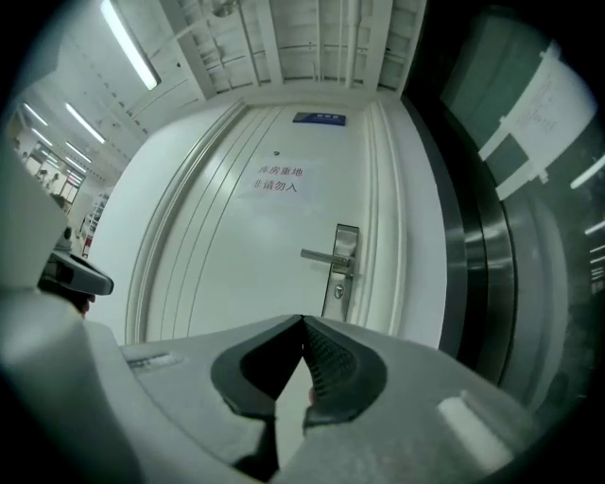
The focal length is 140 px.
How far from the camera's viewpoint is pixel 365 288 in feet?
1.149

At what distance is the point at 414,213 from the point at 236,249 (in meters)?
0.600

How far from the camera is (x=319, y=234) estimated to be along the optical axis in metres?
0.439

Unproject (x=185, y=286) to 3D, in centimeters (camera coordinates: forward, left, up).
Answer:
(43.2, 44.6, -17.9)

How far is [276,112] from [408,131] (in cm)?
76.1

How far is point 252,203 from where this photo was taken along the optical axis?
1.641 feet

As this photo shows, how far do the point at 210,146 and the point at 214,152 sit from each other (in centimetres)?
4.0

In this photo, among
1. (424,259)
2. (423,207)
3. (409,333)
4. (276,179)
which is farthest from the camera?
(276,179)

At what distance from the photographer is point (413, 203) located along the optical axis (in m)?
0.400

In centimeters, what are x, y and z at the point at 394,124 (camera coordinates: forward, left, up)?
(54.6, -47.5, 60.4)

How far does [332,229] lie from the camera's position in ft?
1.444

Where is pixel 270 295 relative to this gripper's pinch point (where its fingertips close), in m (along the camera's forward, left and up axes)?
(0.293, 0.091, -0.112)

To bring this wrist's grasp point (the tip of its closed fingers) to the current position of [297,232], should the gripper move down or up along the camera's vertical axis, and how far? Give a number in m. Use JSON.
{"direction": "up", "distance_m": 0.077}

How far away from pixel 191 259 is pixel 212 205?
23.2 centimetres

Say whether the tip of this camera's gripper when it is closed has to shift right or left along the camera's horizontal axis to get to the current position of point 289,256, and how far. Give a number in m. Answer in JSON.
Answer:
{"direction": "left", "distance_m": 0.036}

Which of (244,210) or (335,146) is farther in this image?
(335,146)

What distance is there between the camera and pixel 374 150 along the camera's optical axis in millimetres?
490

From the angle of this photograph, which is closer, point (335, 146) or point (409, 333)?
point (409, 333)

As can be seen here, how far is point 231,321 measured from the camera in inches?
15.13

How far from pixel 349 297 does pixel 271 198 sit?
0.410m

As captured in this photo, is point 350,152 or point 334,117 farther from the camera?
point 334,117

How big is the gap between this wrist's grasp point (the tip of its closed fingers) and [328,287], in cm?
30.0

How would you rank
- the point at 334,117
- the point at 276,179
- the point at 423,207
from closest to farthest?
the point at 423,207
the point at 276,179
the point at 334,117

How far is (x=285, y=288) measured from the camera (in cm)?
40.1

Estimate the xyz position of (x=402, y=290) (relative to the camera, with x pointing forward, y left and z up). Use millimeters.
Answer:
(317, -257, -134)

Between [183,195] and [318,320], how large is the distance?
796mm

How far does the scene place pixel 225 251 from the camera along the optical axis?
1.493ft
